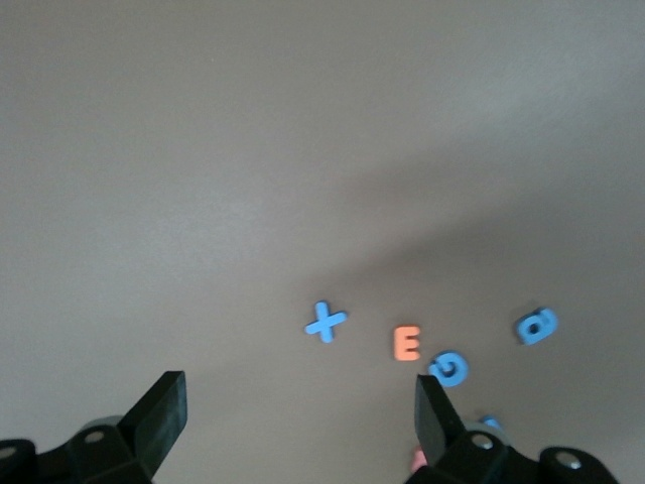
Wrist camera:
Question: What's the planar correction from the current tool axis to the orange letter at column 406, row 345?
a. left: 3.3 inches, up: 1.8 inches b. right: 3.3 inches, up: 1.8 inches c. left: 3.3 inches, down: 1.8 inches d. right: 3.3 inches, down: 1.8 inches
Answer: d

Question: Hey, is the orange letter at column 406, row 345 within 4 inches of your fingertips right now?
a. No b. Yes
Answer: a

